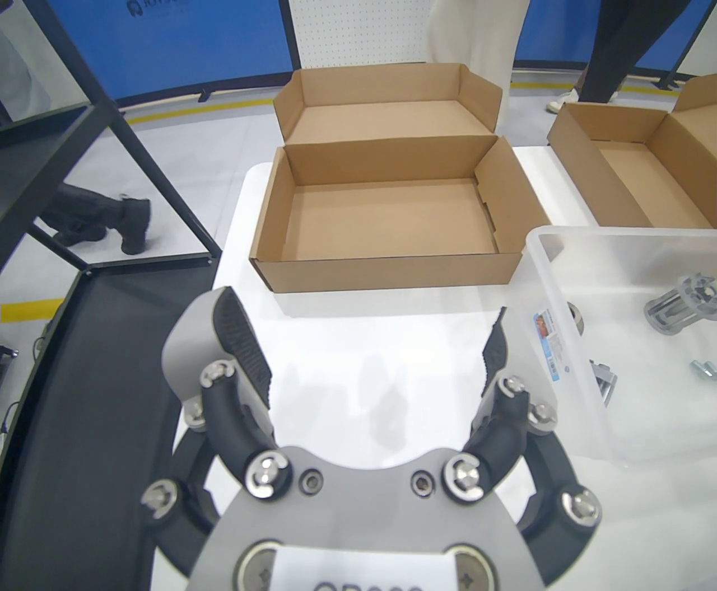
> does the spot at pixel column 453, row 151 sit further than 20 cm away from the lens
yep
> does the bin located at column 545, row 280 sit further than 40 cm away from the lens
nope
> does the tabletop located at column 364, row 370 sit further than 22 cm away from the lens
yep
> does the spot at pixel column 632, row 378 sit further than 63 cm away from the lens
nope
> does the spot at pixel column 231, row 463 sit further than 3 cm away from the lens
yep
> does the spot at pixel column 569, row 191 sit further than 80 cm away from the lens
nope
